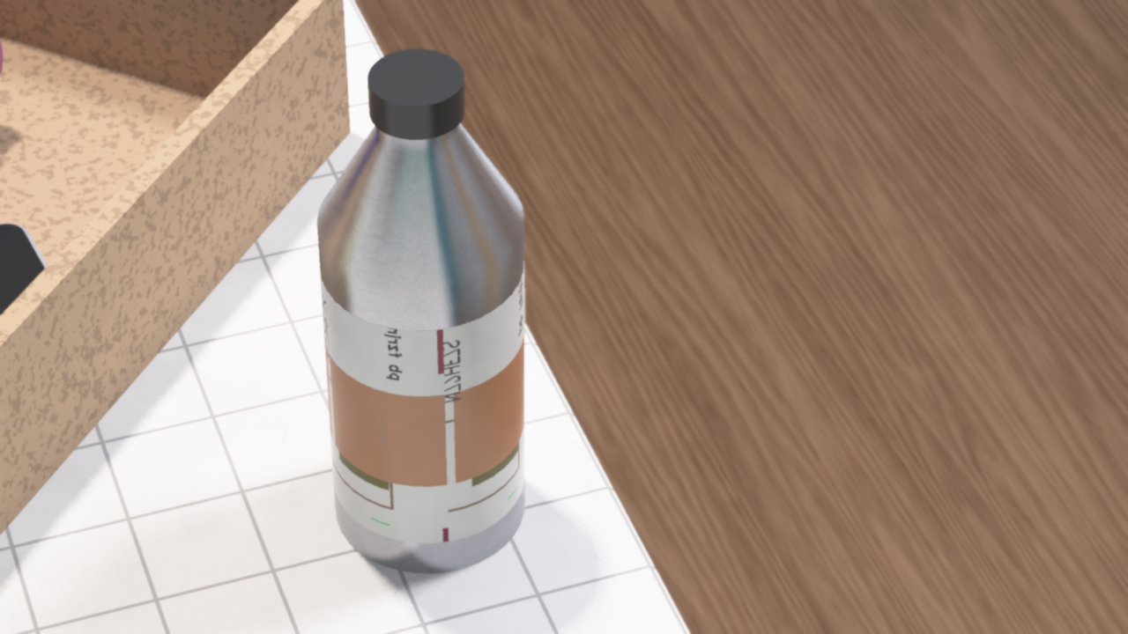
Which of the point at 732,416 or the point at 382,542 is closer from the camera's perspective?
the point at 382,542

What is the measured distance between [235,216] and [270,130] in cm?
3.6

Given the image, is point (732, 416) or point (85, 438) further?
point (732, 416)

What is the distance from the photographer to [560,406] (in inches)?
40.59

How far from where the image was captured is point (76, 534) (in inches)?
38.58

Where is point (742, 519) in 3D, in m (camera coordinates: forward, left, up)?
(2.206, -0.140, -0.158)

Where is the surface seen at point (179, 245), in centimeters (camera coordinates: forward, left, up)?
(104.1, 14.2, 2.7)

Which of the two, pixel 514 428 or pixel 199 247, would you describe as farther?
pixel 199 247

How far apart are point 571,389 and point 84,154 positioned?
3.950 ft

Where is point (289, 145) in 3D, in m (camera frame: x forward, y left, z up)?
(1.104, 0.108, 0.067)

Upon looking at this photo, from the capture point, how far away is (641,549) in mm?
976

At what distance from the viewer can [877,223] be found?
2.484 meters

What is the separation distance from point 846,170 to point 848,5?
26.0 centimetres

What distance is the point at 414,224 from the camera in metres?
0.878

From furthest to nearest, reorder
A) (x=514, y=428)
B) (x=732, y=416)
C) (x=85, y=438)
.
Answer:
(x=732, y=416) → (x=85, y=438) → (x=514, y=428)

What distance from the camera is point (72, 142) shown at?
114.3 cm

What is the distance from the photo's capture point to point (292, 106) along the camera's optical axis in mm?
1096

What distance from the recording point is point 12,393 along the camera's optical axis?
95.8 centimetres

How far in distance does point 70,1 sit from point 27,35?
0.114 feet

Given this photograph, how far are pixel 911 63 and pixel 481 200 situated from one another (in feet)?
5.986

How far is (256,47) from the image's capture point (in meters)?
1.070

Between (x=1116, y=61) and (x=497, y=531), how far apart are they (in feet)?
5.955

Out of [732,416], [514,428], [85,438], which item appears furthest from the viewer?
[732,416]
